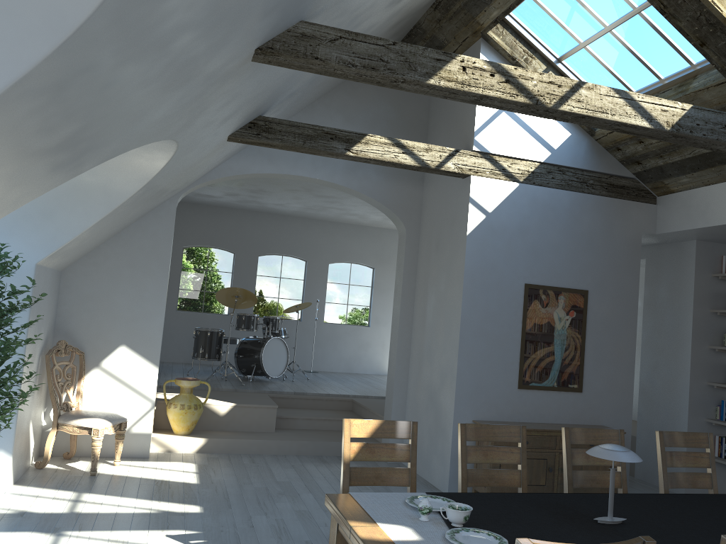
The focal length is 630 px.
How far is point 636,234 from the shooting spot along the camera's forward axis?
6.69 m

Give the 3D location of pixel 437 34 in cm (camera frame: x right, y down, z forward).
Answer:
(79, -252, 667)

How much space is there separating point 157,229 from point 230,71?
3210 mm

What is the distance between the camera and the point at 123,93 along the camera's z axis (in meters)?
2.90

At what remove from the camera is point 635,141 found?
6.23m

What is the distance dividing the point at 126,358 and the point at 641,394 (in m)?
5.84

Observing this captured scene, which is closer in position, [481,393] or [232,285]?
[481,393]

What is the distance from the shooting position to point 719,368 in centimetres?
692

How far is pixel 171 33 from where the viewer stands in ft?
8.62

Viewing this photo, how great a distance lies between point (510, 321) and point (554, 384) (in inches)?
31.6

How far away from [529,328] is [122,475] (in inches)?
161

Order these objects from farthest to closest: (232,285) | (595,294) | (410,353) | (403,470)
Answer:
1. (232,285)
2. (410,353)
3. (595,294)
4. (403,470)

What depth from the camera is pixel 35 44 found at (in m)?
2.09

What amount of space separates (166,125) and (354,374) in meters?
8.80

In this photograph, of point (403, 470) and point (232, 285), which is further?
point (232, 285)

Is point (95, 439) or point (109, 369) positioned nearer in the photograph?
point (95, 439)

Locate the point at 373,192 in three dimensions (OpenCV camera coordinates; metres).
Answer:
(0.13, -0.92, 7.22)

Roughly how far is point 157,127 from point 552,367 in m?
4.44

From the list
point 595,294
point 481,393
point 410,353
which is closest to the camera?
point 481,393

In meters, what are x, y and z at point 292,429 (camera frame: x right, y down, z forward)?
(-0.87, 1.95, 7.77)

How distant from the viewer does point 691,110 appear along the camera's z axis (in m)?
4.52

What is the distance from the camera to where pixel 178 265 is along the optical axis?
1153cm

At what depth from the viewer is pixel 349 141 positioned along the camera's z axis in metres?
5.85
